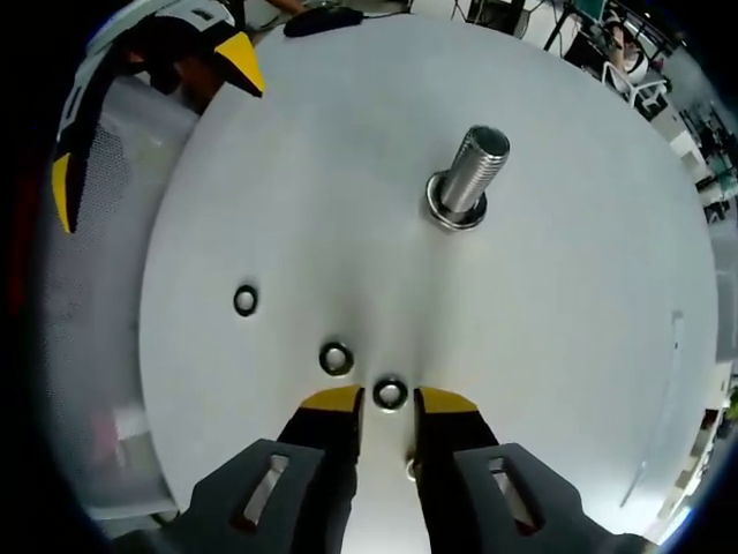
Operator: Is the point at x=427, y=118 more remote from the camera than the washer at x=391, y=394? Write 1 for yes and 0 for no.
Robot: 1
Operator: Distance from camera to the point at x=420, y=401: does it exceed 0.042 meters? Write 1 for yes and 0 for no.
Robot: 1
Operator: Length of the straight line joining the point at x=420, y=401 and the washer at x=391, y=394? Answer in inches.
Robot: The distance is about 1.3 inches.
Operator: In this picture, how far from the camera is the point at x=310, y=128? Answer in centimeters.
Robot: It's roughly 15.1 centimeters from the lens.
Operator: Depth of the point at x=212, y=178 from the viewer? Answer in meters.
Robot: Roughly 0.147 meters from the viewpoint.
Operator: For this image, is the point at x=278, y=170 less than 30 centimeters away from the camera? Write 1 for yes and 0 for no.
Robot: 1
